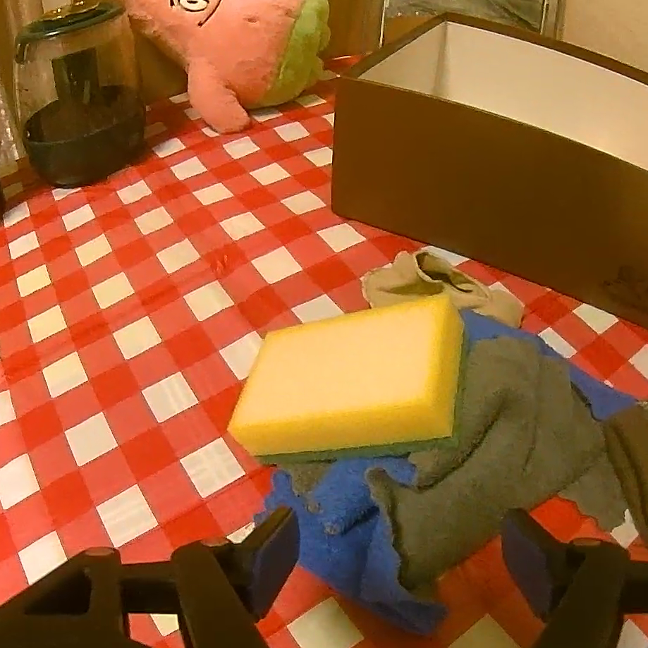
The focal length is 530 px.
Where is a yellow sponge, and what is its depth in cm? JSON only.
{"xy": [354, 379], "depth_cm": 23.2}
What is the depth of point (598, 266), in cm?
33.5
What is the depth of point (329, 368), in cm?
24.2
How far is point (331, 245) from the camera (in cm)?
36.6
